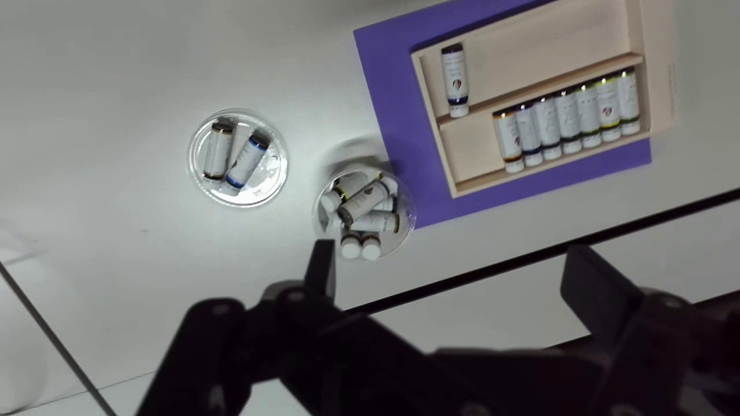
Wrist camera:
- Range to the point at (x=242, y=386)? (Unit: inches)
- about 4.4 in
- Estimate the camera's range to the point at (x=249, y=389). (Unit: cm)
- about 11.4 cm
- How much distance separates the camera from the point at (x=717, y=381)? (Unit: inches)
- about 4.5 in
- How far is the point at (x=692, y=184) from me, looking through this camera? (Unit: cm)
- about 58.0 cm
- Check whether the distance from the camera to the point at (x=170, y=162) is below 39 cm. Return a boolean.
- false
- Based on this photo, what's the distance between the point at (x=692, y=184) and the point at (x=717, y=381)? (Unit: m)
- about 0.585 m
